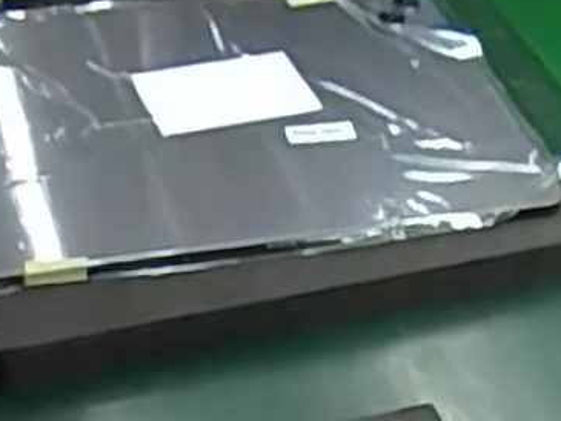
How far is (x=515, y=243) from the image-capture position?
0.48 m

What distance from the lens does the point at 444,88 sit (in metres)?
0.54

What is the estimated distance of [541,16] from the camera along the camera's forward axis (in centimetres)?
104.9

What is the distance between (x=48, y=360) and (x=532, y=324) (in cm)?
20.6

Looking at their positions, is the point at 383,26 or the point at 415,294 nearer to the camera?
the point at 415,294

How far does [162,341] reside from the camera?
43.0cm

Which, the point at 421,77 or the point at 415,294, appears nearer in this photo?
the point at 415,294

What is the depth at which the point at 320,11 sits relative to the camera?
580 mm

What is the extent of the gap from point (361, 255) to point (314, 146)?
0.229ft

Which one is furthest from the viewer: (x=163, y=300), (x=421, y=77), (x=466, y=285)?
(x=421, y=77)

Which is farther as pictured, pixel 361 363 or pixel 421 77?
pixel 421 77

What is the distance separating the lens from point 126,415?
17.16 inches

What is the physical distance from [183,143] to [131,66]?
4.8 cm

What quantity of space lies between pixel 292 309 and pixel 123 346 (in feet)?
0.23

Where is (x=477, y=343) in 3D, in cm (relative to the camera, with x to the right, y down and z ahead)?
(8.2, 5.6, 47.9)

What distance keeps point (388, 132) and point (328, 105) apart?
31mm

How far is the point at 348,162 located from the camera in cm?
51.2

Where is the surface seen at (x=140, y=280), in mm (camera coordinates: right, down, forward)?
(-55, 27, 435)

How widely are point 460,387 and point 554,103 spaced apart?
198 mm

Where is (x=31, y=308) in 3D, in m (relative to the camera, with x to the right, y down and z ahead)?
(-0.095, 0.037, 0.420)

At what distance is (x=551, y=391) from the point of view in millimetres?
464

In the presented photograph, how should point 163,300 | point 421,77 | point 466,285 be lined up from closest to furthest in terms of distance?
point 163,300 < point 466,285 < point 421,77

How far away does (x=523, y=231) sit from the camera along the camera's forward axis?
1.585 feet
